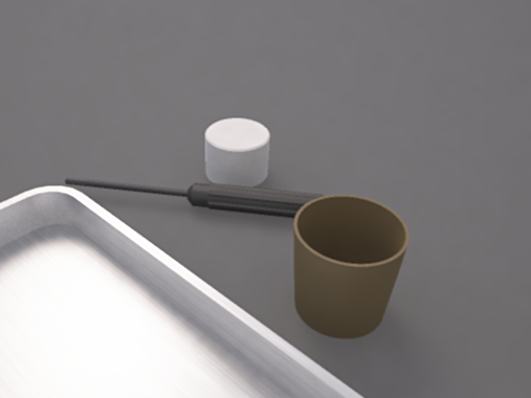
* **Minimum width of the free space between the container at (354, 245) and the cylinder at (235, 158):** 6.1 cm
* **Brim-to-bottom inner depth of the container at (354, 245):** 2.9 cm
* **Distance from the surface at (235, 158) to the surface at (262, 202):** 2.5 cm
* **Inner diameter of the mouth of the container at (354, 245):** 3.6 cm
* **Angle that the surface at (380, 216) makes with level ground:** 87°
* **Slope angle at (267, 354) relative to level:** 90°
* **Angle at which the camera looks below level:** 36°
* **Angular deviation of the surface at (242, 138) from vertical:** 90°
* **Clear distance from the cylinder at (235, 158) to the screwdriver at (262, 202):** 0.8 cm
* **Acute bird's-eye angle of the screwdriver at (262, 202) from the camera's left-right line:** 7°
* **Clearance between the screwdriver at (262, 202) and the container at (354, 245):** 2.9 cm
